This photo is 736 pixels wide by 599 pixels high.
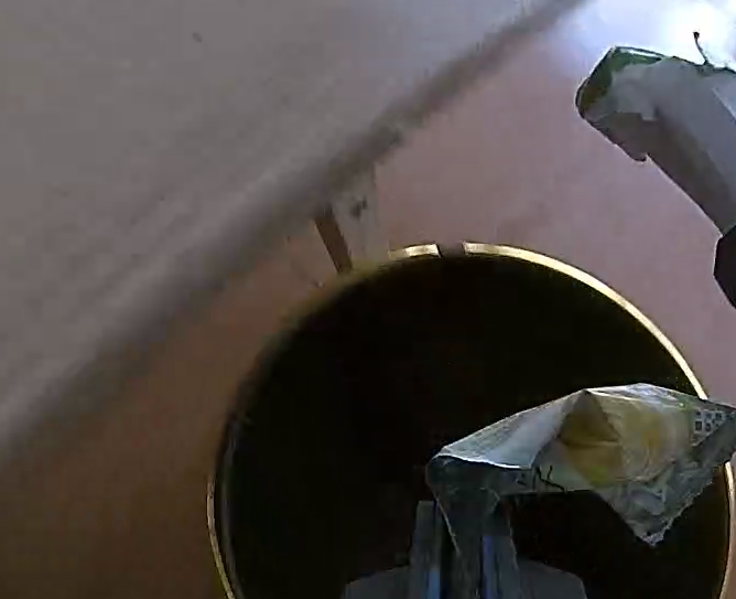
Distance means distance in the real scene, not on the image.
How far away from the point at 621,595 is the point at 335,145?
287 mm

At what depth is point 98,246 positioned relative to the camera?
0.10 m

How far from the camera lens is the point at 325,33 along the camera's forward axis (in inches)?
5.14

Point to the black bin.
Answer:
[339,409]

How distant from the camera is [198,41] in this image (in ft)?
0.41

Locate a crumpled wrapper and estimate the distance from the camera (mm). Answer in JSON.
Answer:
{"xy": [598, 459], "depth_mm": 117}

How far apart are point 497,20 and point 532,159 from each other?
619 millimetres

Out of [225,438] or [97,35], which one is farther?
[225,438]

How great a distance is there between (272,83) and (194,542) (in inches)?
18.67

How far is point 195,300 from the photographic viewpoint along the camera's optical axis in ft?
0.34

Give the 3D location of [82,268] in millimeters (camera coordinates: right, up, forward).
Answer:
(-46, 6, 102)

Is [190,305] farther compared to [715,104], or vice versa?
[715,104]

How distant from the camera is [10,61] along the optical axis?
11.9 cm

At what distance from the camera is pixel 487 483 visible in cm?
11.4

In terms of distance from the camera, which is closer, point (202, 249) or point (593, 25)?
point (202, 249)

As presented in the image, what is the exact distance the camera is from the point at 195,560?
51.0 cm

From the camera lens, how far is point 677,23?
930mm

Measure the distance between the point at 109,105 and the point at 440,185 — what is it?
59.7 cm

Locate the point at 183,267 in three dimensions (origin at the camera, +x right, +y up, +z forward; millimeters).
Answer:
(-29, 5, 105)
